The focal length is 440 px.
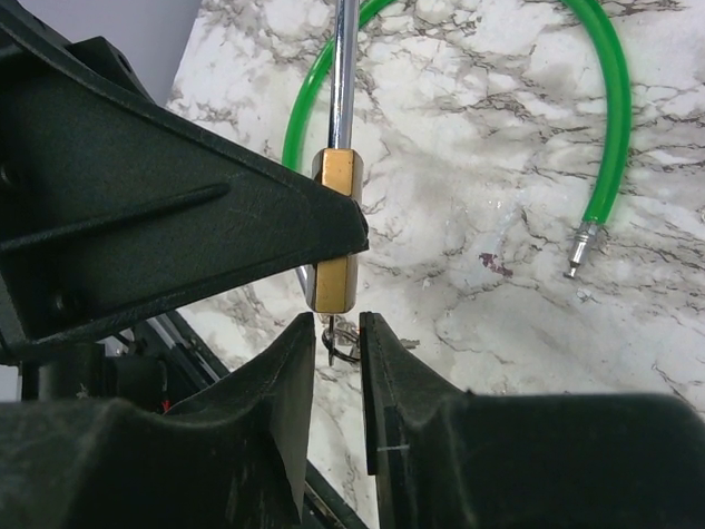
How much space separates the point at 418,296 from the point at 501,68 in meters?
0.17

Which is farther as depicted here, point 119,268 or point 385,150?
point 385,150

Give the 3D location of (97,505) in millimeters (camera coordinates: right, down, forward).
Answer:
(-21, 20, 36)

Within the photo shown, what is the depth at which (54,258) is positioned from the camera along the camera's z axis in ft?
0.34

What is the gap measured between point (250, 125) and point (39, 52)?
0.39 m

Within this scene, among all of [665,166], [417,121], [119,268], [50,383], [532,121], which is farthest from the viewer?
[50,383]

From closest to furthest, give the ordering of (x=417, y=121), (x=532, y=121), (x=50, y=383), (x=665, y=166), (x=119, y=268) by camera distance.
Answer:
(x=119, y=268), (x=665, y=166), (x=532, y=121), (x=417, y=121), (x=50, y=383)

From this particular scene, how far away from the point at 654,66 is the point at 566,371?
0.577ft

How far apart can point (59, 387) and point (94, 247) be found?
14.26 inches

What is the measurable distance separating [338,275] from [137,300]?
0.165 feet

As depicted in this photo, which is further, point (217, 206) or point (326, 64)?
point (326, 64)

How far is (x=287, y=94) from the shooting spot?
1.420 ft

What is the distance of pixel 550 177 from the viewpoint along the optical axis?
26.3 centimetres

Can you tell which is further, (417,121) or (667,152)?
(417,121)

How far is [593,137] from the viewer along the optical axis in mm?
251

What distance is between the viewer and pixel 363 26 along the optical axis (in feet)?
1.25

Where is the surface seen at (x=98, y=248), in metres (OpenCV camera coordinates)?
(-0.061, -0.004, 0.104)

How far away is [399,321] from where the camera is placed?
0.32m

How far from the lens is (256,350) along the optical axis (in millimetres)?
412

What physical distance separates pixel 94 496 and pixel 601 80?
302 mm

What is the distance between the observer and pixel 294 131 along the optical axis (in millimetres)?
403

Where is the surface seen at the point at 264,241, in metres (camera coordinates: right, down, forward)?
(-0.022, -0.006, 0.109)

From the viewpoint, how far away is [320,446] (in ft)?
1.14
